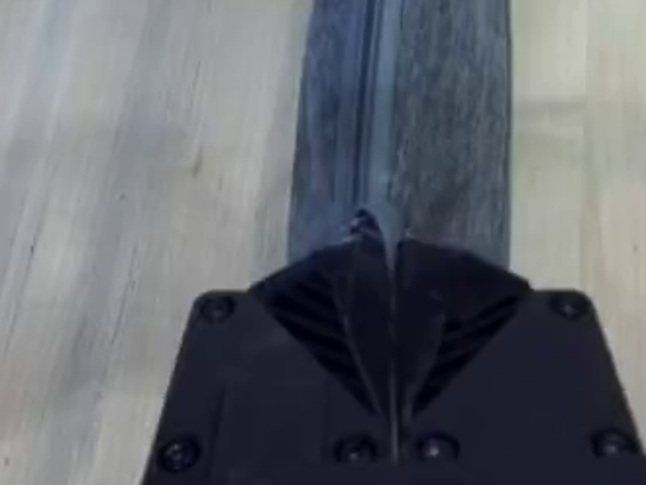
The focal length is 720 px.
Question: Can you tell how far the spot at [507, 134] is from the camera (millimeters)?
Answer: Close to 265 mm.

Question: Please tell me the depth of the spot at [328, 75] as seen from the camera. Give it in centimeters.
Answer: Looks like 23.7 cm.

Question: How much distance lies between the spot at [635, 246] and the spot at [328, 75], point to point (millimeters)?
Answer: Roughly 148 mm.

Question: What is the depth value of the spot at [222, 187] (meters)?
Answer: 0.313 m from the camera.

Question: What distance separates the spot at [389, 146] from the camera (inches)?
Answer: About 8.8 in.

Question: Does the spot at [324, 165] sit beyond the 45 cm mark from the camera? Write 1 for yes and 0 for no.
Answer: 0

